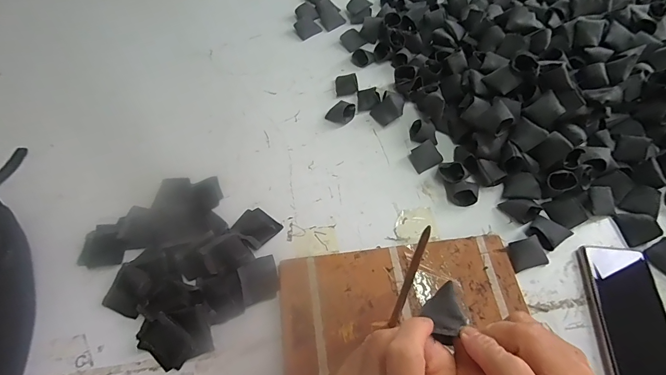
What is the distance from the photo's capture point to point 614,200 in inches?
18.69

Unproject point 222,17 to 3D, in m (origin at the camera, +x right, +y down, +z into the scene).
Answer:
(-0.220, -0.339, 0.716)

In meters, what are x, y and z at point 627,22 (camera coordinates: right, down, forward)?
(0.440, -0.247, 0.529)

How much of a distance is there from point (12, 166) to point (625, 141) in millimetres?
872

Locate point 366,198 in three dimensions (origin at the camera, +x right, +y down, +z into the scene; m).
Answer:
(0.047, 0.016, 0.489)

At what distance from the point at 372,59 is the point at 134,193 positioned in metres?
0.437

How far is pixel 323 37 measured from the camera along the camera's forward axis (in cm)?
66.7

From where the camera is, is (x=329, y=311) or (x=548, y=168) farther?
(x=548, y=168)

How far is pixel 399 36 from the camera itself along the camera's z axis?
24.07 inches

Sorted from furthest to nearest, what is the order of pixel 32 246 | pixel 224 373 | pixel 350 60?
1. pixel 350 60
2. pixel 32 246
3. pixel 224 373

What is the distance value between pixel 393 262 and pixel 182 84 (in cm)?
47.1

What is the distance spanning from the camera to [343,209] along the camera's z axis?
1.582 ft

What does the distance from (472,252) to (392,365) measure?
28.1cm

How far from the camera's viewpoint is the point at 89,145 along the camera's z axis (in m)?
0.556

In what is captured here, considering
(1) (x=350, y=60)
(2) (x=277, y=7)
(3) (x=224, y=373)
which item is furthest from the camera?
(2) (x=277, y=7)

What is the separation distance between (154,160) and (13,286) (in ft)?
0.729

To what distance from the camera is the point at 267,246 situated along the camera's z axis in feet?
1.477

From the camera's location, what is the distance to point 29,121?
1.912ft

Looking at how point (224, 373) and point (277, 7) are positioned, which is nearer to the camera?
point (224, 373)

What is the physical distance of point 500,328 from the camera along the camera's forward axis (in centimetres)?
21.3

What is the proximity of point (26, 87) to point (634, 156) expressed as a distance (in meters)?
0.971

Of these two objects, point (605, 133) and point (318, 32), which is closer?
point (605, 133)

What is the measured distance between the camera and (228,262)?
1.411 ft
